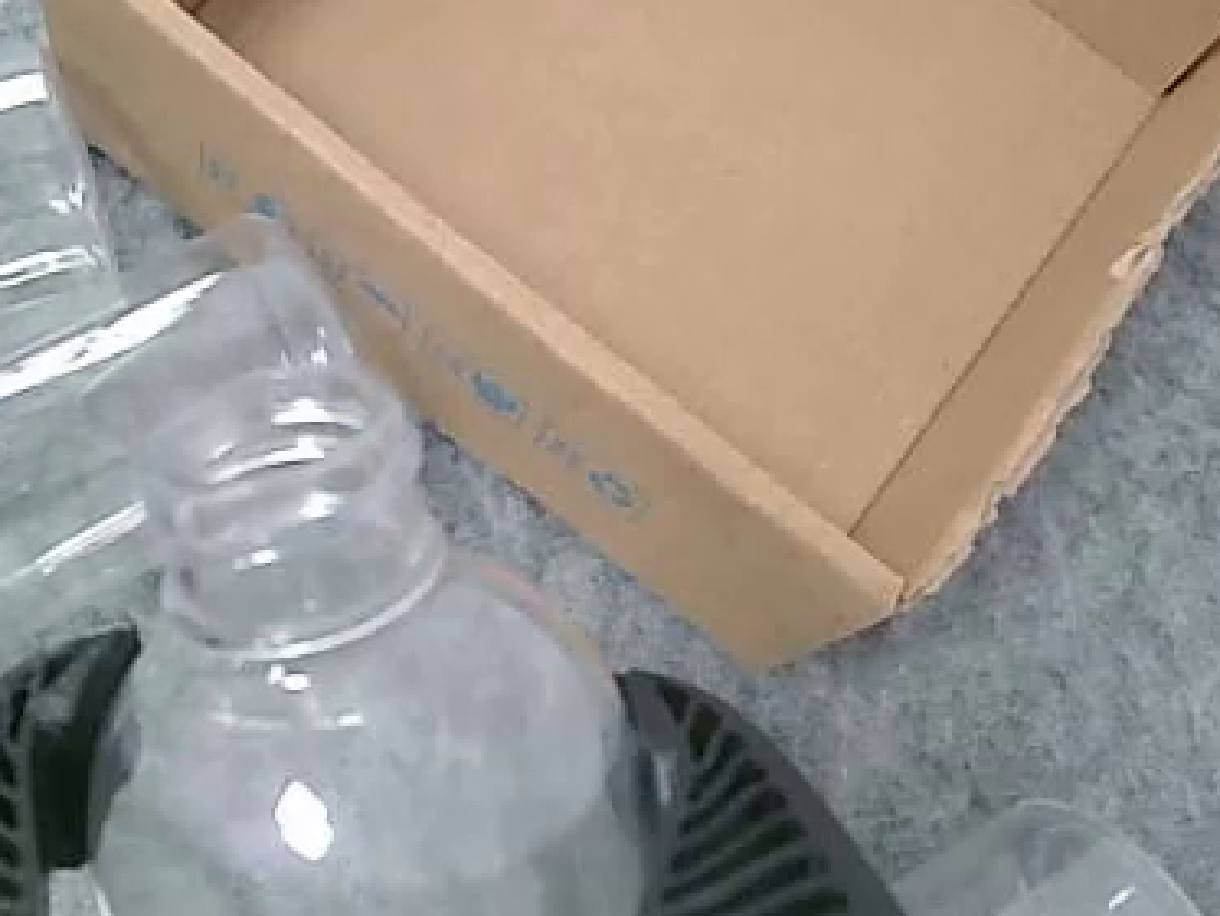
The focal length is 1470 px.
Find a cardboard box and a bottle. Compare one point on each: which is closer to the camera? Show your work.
Cardboard box: at (757, 217), depth ≈ 27.7 cm
Bottle: at (263, 898), depth ≈ 12.0 cm
Comparison: 12.0 < 27.7
Closer to the camera: bottle
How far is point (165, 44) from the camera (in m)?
0.214
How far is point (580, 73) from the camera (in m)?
0.285
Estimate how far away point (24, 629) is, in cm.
22.9
